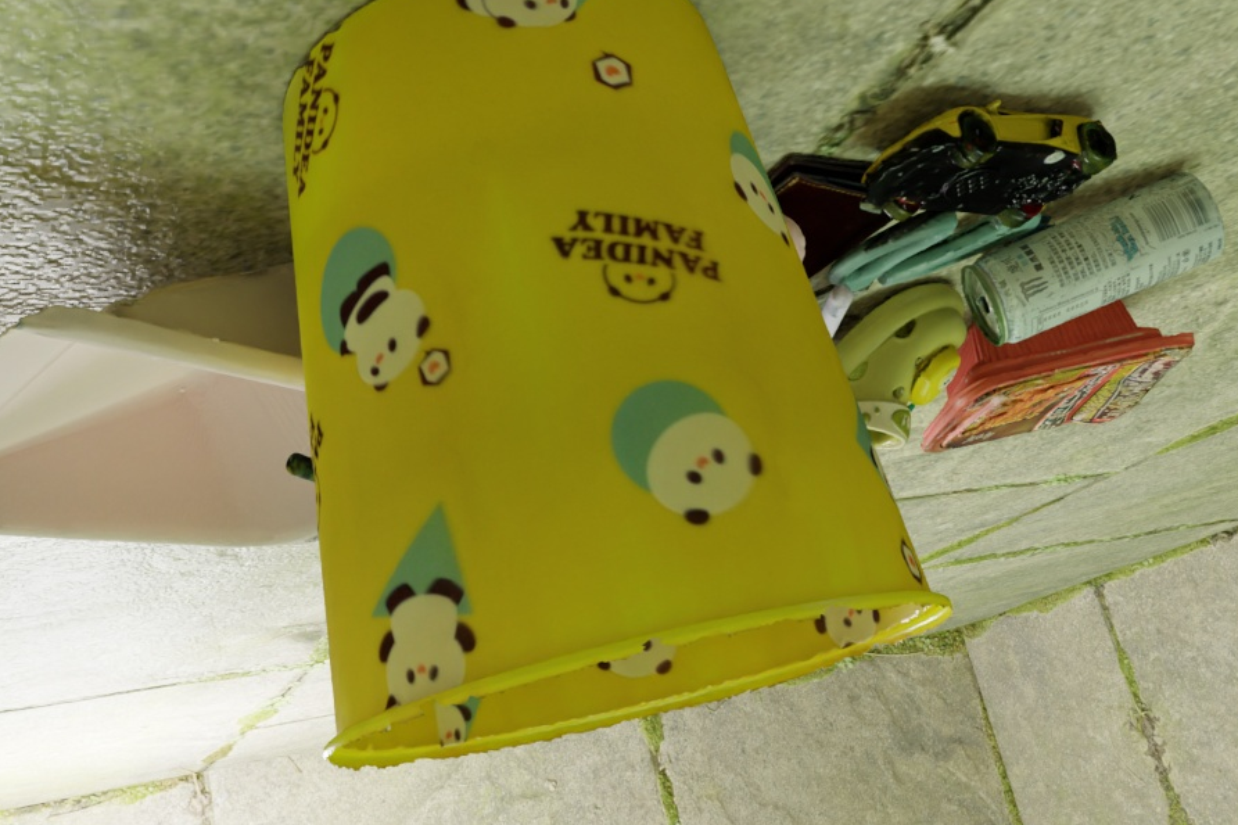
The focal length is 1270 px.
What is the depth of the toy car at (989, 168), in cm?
65.3
